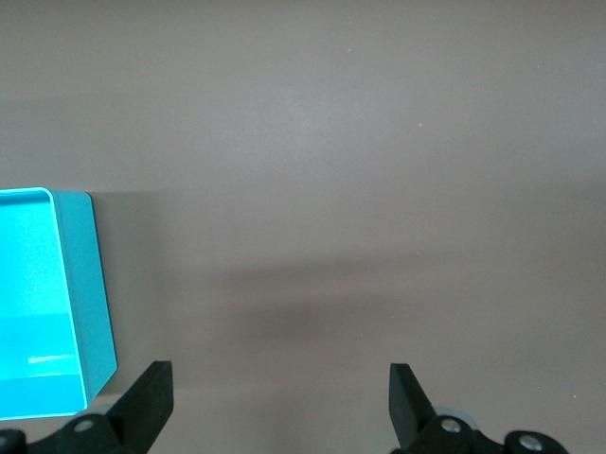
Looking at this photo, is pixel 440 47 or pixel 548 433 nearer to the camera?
pixel 440 47

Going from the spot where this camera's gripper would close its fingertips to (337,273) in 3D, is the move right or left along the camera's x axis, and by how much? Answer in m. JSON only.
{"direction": "right", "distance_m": 0.061}

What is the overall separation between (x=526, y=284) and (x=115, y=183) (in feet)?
2.211

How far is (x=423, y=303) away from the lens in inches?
23.46

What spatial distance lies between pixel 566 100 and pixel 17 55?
0.824 metres

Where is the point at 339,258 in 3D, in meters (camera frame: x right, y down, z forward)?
(0.053, 0.044, 0.585)

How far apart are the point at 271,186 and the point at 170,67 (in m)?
0.231

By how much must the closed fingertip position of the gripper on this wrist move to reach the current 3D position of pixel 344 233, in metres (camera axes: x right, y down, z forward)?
(0.070, -0.059, 0.415)

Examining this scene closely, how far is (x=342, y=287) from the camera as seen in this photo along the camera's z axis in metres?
0.592

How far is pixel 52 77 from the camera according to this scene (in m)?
0.545

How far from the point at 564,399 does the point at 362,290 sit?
40.0cm

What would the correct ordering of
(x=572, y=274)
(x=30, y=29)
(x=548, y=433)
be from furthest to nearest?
(x=548, y=433)
(x=572, y=274)
(x=30, y=29)

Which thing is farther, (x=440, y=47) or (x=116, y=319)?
(x=116, y=319)

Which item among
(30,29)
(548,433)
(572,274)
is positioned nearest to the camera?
(30,29)

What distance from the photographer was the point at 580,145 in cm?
56.0

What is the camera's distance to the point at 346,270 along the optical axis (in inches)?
23.16

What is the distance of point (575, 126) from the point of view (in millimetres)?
555

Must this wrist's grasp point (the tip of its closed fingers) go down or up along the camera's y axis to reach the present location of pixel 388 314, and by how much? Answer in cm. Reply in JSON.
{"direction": "down", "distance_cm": 7.4}

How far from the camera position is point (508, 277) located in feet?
1.935

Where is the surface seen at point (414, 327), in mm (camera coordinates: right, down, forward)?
(178, 159, 602)

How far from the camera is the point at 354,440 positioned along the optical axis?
2.072 feet

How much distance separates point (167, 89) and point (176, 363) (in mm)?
440

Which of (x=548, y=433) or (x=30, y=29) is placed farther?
(x=548, y=433)

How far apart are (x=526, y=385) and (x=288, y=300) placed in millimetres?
431

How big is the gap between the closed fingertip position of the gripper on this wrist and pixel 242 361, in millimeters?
482

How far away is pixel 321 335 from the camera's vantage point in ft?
1.981

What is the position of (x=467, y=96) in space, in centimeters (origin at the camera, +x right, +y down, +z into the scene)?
(24.3, -20.4, 54.9)
